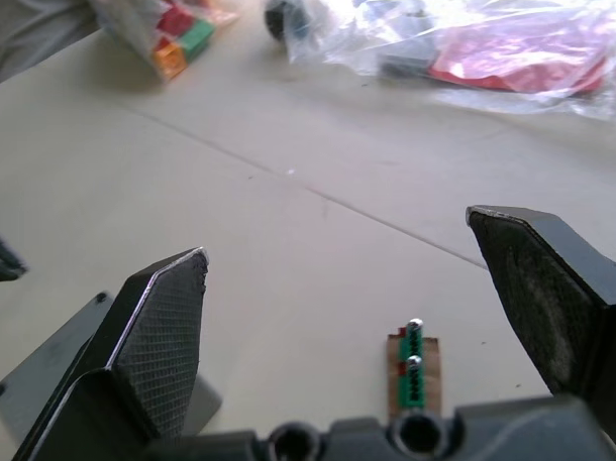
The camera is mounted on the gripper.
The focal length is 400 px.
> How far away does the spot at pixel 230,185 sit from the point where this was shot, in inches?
about 13.5 in
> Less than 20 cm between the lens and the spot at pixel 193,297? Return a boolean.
true
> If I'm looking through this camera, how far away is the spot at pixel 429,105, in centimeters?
about 35.5 cm
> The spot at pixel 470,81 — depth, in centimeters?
about 33.6 cm
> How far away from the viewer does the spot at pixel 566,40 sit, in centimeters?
about 31.3 cm
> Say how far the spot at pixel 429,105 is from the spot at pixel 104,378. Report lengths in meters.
about 0.355 m
